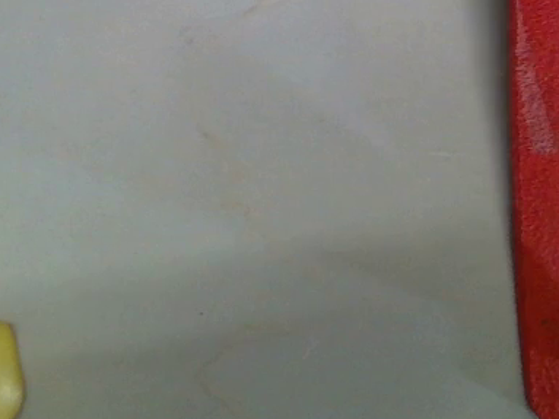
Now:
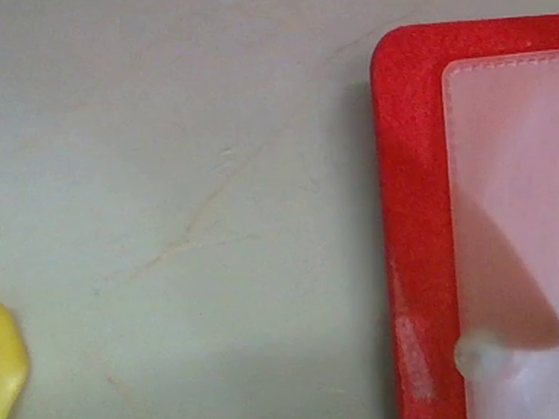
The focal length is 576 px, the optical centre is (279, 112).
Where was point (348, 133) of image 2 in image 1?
out of view
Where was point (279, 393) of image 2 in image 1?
[385, 152]
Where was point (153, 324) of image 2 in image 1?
[254, 76]
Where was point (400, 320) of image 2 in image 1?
[522, 67]
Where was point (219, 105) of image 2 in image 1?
out of view
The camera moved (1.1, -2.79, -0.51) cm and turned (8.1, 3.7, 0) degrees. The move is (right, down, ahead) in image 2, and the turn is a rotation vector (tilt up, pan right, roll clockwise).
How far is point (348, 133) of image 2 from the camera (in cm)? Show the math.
In image 1: out of view, so can't triangulate
Depth by eye ≈ 9.9 cm
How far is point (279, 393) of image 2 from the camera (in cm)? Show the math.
In image 1: (385, 152)
Lens distortion: small
Without the rotation = (385, 152) rotated by (-8.1, -3.7, 0) degrees = (349, 234)
Parallax in y = 234 - 393 = -159 px
Pixels from centre = 234 - 112 = 122 px
Depth = (focal length · move down - pixels from centre · move ahead) / parallax = (576 · (-2.79) - 122 · (-0.51)) / (-159) = (-1607.04 - (-62.22)) / (-159) = -1544.82 / (-159) = 9.7 cm
